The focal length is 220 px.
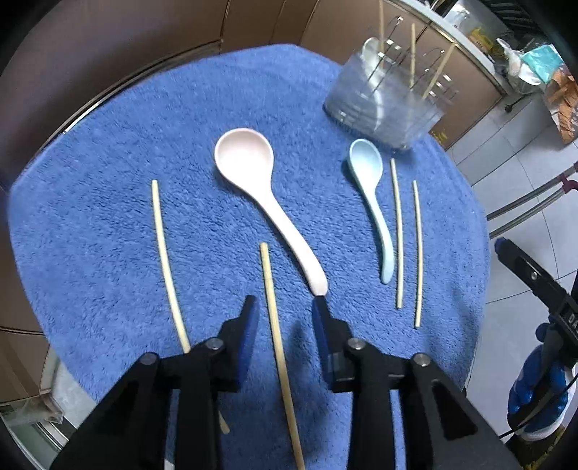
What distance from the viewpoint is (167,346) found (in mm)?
115

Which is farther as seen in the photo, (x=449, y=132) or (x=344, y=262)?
(x=449, y=132)

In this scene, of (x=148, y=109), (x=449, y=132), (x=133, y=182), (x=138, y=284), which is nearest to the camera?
(x=138, y=284)

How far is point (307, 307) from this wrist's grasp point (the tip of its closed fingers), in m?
0.031

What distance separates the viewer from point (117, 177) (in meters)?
0.140

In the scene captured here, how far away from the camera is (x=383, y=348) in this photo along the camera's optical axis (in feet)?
0.527

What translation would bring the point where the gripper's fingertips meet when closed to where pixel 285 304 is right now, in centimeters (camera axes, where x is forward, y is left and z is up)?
(1.9, 0.0, -0.8)

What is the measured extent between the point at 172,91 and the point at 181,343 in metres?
0.263

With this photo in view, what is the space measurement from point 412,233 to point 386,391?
20.9 cm

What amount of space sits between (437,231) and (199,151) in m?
0.288

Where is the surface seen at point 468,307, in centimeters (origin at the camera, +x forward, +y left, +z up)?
(21.8, -25.2, -8.8)

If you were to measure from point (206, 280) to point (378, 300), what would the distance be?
14.0 cm

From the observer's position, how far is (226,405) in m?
0.113

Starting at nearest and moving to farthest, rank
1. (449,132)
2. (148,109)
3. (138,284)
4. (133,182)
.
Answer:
(138,284), (133,182), (148,109), (449,132)

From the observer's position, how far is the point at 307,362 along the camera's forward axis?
5.48 inches

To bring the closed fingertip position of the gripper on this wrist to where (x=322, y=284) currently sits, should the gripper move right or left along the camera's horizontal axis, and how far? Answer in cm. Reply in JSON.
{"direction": "right", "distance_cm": 2.6}

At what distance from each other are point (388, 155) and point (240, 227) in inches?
8.87

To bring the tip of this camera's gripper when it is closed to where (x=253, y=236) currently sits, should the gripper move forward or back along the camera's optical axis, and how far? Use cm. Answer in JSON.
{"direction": "forward", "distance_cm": 3.0}

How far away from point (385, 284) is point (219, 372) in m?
0.164

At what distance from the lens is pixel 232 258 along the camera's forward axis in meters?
0.150

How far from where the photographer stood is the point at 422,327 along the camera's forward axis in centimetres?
18.1

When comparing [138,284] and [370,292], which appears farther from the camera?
[370,292]

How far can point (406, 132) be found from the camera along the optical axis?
0.767 feet

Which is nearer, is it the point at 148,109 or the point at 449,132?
the point at 148,109

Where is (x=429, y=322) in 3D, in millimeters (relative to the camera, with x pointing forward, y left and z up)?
(186, -151, -83)

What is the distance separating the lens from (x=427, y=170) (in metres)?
0.285

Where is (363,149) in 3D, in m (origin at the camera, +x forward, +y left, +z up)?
(0.209, -0.082, 0.100)
